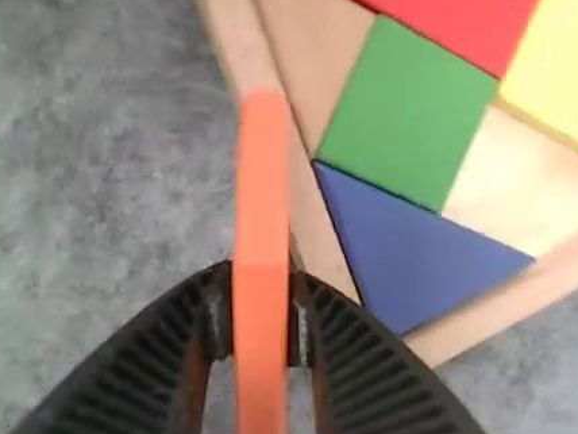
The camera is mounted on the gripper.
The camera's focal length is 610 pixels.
distance to point (x=548, y=322) minus distance to the green square at (x=407, y=108): 0.038 m.
depth at point (x=146, y=221): 0.139 m.
point (x=291, y=88) camera depth: 0.139 m.
dist the green square at (x=407, y=108) to point (x=520, y=173): 0.043 m.
point (x=164, y=246)-point (x=520, y=173) closer to camera: Point (x=164, y=246).
point (x=515, y=76) depth value: 0.156 m.
point (x=492, y=218) camera distance: 0.167 m.
point (x=146, y=221) ↔ point (x=548, y=322) distance: 0.123 m.
